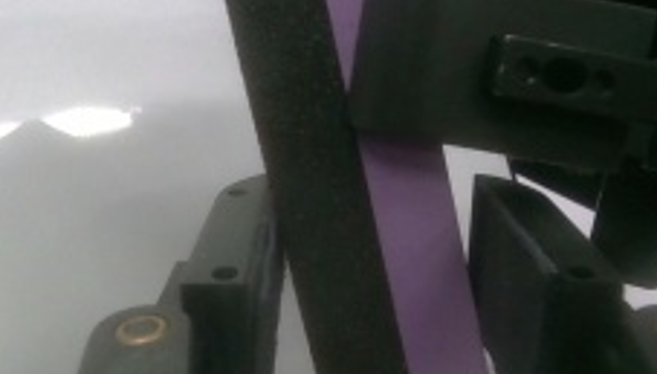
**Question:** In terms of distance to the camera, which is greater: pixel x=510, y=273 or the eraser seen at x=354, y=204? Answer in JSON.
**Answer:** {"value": "eraser seen at x=354, y=204"}

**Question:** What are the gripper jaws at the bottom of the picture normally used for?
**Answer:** Grasping and holding objects.

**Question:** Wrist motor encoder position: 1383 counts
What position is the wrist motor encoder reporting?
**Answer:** The wrist motor encoder reads 1383 counts.

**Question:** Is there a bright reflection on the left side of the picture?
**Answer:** Yes, there is.

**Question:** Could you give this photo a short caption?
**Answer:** A close-up of a long block with a purple side and a black side.

